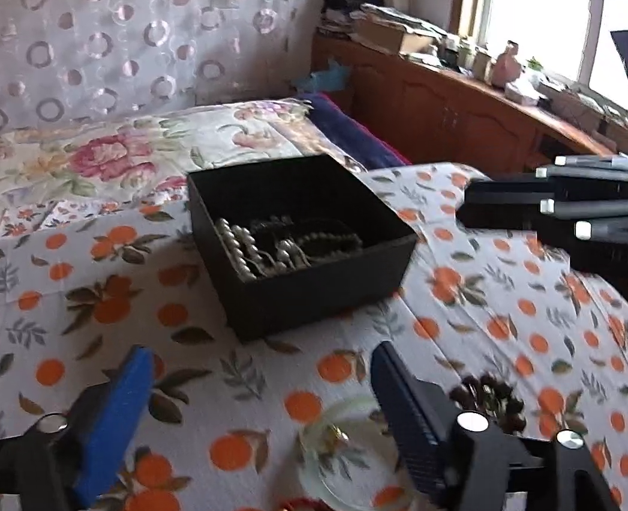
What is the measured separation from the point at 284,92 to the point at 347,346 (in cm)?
220.7

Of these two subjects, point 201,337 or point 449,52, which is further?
point 449,52

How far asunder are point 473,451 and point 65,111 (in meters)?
2.160

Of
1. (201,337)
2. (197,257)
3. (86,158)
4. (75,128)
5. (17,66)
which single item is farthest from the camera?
(17,66)

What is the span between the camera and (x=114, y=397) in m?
0.076

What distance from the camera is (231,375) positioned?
20.8 centimetres

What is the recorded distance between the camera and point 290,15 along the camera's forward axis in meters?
1.865

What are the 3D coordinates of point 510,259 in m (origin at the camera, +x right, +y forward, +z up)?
(0.205, 0.344, -0.004)

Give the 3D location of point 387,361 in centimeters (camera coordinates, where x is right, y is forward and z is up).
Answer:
(2.2, 10.2, -3.0)

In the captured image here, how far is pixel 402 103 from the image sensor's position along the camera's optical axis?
65.57 inches

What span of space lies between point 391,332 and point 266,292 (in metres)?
0.101

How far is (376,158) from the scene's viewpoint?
3.699ft

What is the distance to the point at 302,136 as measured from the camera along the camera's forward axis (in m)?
1.195

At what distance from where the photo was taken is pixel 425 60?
5.126 feet

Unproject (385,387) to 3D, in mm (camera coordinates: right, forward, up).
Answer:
(22, 101, -38)

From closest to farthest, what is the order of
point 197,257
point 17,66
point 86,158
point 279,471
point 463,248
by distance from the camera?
point 279,471 < point 197,257 < point 463,248 < point 86,158 < point 17,66

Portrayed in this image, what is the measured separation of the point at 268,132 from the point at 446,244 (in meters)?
0.965

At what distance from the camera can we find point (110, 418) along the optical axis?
0.071 meters

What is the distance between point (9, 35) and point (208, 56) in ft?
3.732

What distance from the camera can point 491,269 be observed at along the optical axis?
0.325 m

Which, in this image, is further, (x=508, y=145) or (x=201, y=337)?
(x=508, y=145)

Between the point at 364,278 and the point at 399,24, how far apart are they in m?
1.733

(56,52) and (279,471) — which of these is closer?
(279,471)
